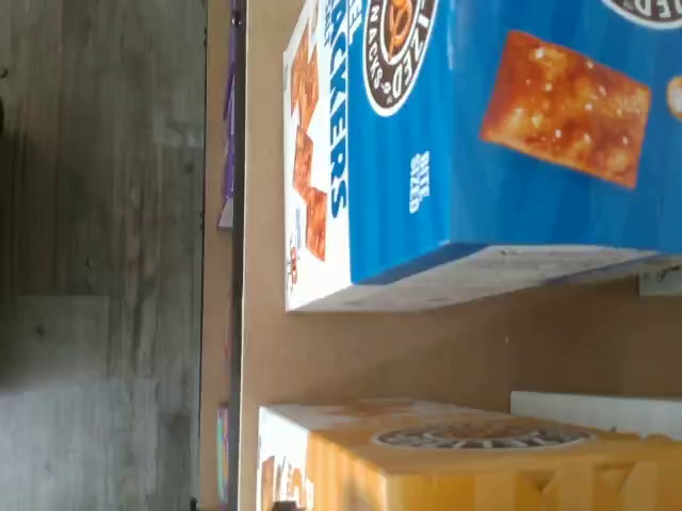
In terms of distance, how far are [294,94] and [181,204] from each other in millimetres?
770

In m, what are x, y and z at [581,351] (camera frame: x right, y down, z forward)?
(0.130, 0.047, 0.362)

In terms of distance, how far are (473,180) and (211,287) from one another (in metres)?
0.86

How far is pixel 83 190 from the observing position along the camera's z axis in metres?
1.00

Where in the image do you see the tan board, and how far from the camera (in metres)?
(373, 352), 0.335 metres

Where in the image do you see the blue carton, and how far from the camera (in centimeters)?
(512, 138), 12.9 centimeters

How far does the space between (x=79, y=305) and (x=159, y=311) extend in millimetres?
115

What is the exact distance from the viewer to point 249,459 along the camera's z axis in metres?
0.31

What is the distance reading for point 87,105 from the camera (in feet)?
3.35

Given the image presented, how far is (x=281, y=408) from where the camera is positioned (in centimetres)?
29.4

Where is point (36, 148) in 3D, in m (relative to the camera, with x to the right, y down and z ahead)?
(-0.479, -0.182, 0.990)

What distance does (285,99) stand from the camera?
335 mm

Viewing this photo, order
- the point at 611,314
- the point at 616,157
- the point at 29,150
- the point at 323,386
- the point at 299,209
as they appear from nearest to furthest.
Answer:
the point at 616,157 → the point at 299,209 → the point at 323,386 → the point at 611,314 → the point at 29,150

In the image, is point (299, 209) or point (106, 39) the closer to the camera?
point (299, 209)

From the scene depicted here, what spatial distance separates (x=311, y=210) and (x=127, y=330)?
802 mm

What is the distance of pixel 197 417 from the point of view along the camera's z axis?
0.99 meters

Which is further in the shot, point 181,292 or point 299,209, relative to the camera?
point 181,292

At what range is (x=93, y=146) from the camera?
1012 millimetres

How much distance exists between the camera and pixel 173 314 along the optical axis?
3.297 feet
